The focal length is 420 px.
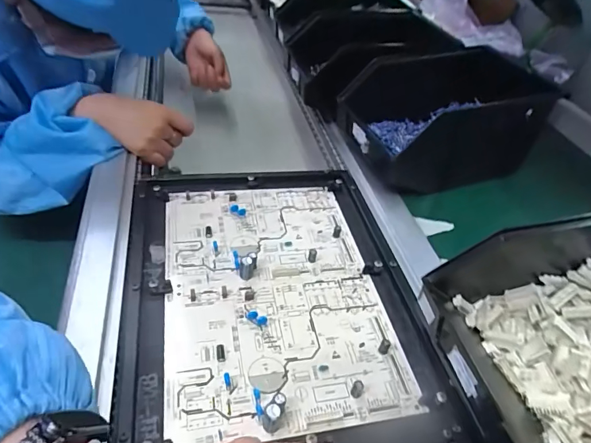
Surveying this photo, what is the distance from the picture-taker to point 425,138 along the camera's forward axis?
1.515 feet

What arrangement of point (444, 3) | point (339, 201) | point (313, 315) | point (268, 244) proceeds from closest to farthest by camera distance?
point (313, 315)
point (268, 244)
point (339, 201)
point (444, 3)

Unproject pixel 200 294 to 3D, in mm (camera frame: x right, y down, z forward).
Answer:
(-88, 67, 391)

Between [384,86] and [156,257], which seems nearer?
[156,257]

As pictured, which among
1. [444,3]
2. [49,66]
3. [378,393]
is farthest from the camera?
[444,3]

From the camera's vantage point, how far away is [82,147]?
0.500 metres

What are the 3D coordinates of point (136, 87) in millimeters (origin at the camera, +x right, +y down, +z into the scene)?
(-251, -213, 669)

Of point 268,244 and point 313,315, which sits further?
point 268,244

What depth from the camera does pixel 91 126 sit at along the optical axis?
1.649 ft

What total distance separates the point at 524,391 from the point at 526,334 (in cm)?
5.5

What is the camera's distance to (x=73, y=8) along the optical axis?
1.427ft

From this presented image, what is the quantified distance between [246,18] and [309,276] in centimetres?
137.4

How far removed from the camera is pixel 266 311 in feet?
1.261

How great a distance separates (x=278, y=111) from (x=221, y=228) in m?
0.511

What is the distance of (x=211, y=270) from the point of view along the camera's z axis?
0.414 metres

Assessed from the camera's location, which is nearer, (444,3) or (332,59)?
(332,59)

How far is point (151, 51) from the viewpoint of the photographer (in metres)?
0.602

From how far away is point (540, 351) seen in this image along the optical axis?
343 mm

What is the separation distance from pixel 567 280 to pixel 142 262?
387 mm

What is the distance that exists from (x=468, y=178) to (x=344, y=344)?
1.020ft

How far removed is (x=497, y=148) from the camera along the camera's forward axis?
1.734ft

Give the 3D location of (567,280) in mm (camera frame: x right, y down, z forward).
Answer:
(236, 52, 366)

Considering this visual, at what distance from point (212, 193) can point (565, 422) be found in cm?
39.6
